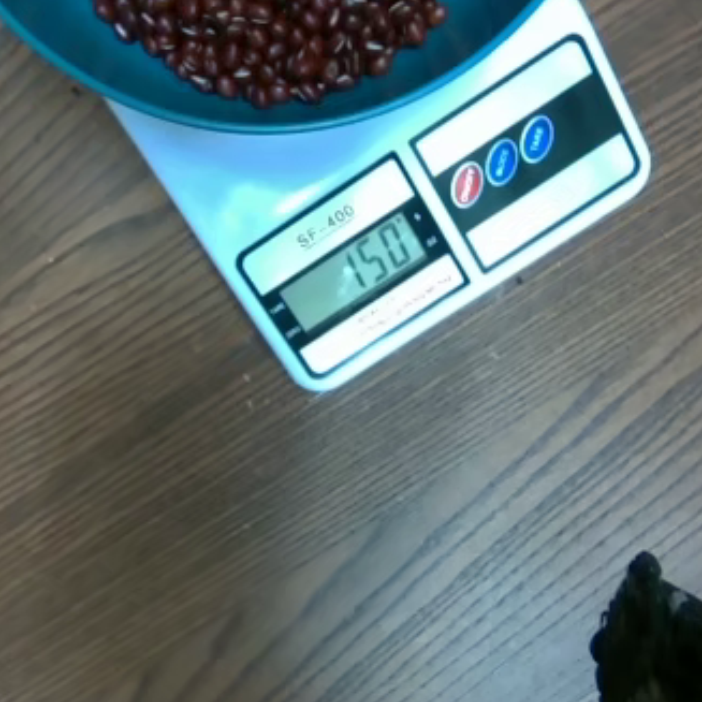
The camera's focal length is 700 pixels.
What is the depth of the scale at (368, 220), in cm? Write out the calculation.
Actual size ≈ 15.2 cm
Edge pixels: (211, 255), (585, 15)
Size in the image = √((585 − 211)² + (255 − 15)²) = 444 px
Distance from the camera = focal length × actual size / size in the image = 700 × 15.2 / 444 = 24.0 cm
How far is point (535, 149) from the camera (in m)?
0.25
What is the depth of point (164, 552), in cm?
29.0
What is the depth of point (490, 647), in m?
0.30
